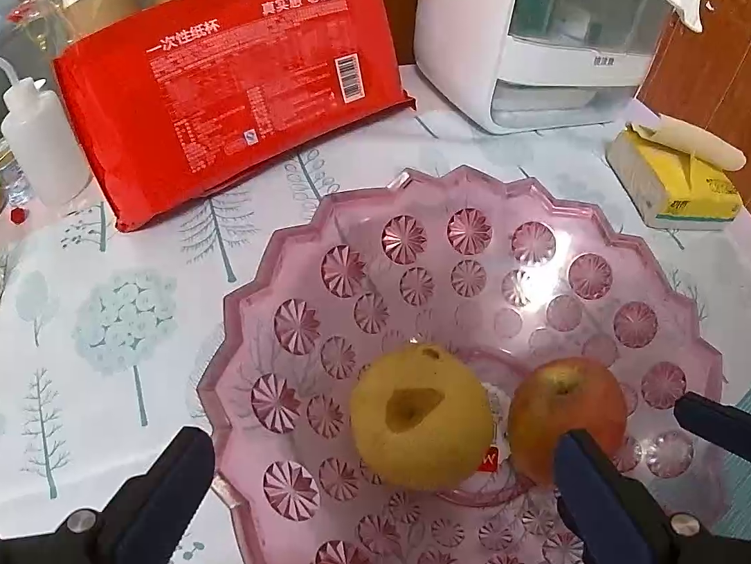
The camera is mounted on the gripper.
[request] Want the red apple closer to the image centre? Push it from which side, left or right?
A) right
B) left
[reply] A) right
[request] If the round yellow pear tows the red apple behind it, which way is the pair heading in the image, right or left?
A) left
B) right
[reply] A) left
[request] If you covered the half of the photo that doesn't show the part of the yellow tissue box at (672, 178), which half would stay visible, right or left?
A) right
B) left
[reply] A) right
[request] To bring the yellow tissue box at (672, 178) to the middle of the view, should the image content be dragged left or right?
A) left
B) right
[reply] A) left
